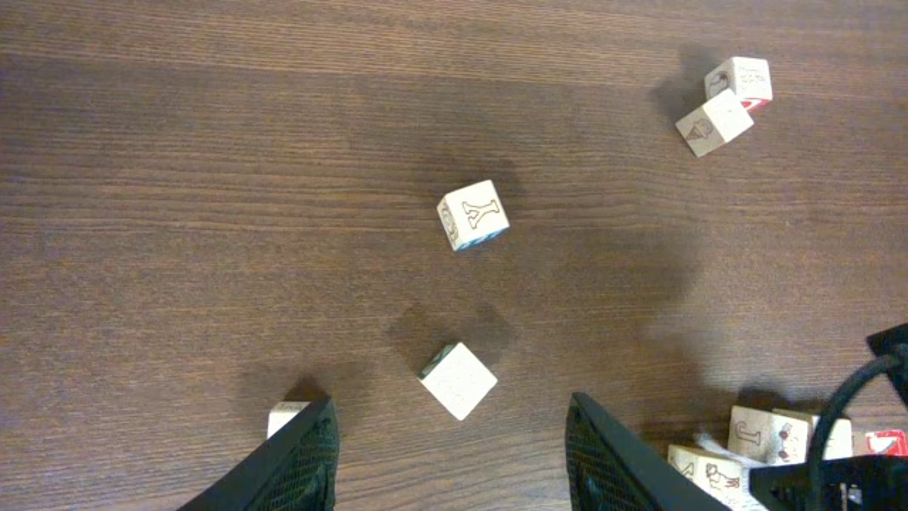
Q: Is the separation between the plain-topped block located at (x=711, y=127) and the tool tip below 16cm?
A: no
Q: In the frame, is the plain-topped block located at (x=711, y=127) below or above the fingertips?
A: above
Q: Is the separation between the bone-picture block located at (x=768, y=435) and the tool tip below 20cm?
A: no
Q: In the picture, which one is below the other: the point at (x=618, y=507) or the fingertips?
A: the point at (x=618, y=507)
